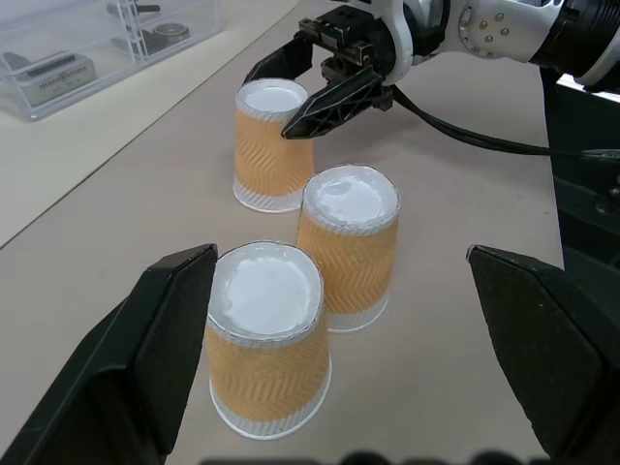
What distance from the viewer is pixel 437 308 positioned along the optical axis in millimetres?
254

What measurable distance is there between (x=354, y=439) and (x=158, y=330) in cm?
16.8

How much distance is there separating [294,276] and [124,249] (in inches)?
6.83

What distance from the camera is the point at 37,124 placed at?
1.275 feet

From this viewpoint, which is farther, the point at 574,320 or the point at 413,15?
the point at 413,15

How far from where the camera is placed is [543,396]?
72mm

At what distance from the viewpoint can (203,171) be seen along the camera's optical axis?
0.343 metres

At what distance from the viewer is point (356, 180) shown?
21.0 centimetres

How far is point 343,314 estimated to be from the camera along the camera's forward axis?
226 millimetres

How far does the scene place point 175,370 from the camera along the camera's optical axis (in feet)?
0.237

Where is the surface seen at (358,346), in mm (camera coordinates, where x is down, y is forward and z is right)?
(69, 234, 30)

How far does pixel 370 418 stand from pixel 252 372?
0.084 metres

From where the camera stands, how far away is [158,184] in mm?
329

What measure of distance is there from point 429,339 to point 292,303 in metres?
0.122

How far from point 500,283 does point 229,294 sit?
106mm

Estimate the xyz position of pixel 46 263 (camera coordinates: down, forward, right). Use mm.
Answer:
(21, 270, -188)

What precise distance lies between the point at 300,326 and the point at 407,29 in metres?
0.234

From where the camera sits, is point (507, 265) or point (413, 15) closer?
point (507, 265)

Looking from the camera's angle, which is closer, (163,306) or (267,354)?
(163,306)

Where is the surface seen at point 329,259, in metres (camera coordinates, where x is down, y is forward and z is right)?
(0.013, 0.201, 0.010)

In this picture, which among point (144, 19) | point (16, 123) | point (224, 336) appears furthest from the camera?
point (144, 19)

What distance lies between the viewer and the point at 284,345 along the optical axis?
0.489ft

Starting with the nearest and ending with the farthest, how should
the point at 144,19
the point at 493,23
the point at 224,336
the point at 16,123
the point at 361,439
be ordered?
the point at 224,336 → the point at 361,439 → the point at 493,23 → the point at 16,123 → the point at 144,19
